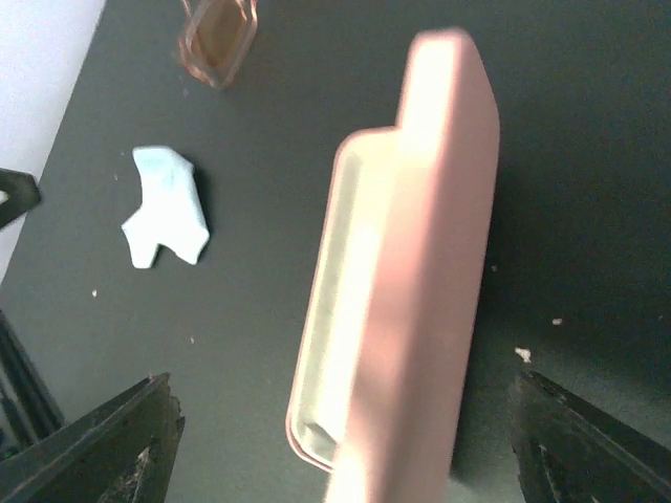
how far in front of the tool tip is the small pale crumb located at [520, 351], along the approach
5.8 centimeters ahead.

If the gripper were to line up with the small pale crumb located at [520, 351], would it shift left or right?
Confirmed: right.

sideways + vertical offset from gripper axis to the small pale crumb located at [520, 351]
It's 7.1 centimeters to the right and 3.4 centimeters down in the gripper's frame.

